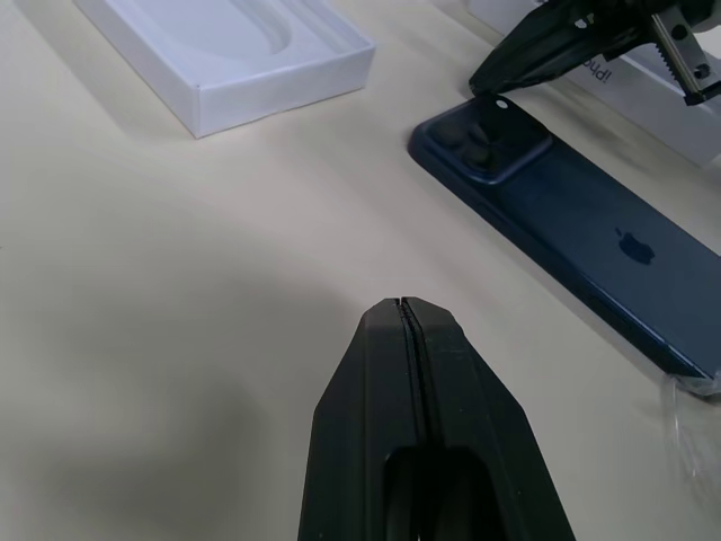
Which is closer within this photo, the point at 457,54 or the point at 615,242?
the point at 615,242

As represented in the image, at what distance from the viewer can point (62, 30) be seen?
17.3 cm

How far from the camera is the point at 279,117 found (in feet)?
0.581

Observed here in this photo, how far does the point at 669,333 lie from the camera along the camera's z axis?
0.161 metres

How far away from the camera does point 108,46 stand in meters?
0.175

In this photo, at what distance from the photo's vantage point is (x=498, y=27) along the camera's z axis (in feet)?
0.899

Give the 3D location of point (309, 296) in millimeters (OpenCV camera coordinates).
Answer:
(-16, 7, 136)

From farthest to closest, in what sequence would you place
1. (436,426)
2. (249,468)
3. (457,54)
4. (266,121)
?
(457,54) → (266,121) → (249,468) → (436,426)

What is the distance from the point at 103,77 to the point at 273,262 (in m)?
0.102

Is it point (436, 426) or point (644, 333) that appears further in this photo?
point (644, 333)

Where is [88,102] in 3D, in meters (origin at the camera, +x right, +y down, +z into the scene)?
(-0.097, -0.061, 0.157)

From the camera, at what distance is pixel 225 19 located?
20.1 centimetres

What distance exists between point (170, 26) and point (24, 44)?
0.177 ft

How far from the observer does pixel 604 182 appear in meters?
0.204

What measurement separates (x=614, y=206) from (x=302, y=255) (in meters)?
0.144

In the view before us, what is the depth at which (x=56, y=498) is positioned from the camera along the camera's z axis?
0.304ft

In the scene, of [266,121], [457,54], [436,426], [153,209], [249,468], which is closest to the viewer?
[436,426]

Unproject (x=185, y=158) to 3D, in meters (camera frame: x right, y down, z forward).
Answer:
(-0.061, -0.040, 0.153)

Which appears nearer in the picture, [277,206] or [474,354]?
[474,354]

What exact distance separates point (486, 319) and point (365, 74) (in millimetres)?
123

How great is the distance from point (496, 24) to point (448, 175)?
0.505 feet

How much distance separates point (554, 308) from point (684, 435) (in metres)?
0.058

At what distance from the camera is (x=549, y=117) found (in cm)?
23.9
